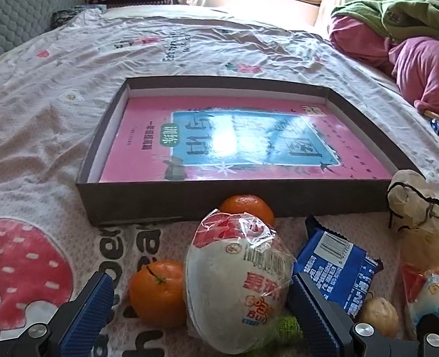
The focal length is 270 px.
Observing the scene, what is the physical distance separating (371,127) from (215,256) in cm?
28.1

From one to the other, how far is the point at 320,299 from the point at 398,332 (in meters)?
0.109

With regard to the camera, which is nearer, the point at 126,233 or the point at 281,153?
the point at 126,233

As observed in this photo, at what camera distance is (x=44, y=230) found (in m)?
0.150

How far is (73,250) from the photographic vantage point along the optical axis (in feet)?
0.480

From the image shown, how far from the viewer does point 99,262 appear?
14.5cm

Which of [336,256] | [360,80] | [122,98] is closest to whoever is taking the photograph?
[336,256]

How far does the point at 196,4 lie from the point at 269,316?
2.727 m

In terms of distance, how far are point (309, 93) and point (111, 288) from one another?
0.370 meters

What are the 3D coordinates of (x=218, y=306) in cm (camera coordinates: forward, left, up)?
(9.4, 0.0, -4.9)

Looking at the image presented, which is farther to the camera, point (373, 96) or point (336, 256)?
point (373, 96)

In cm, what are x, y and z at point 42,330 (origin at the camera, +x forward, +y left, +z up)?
(5.9, 5.5, -4.6)

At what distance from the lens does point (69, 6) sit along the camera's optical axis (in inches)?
43.21

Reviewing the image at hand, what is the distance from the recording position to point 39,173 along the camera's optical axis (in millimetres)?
210

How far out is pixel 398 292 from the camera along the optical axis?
15.0cm

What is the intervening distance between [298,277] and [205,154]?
0.159m

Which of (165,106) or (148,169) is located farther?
(165,106)

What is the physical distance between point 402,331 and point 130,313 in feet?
0.585

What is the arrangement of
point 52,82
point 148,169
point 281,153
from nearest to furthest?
1. point 148,169
2. point 281,153
3. point 52,82

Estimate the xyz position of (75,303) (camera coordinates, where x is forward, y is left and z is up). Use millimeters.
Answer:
(77, 52, -44)

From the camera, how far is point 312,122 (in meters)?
0.326

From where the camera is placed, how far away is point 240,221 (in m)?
0.119

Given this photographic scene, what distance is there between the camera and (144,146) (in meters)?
0.245
